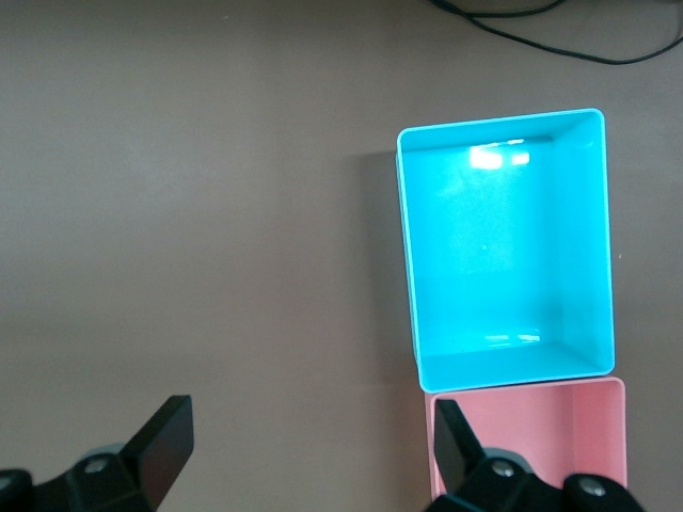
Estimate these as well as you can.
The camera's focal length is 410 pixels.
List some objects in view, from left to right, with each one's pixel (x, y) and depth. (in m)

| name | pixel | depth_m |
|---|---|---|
| blue plastic bin | [505, 221] | 0.584 |
| pink plastic bin | [561, 429] | 0.611 |

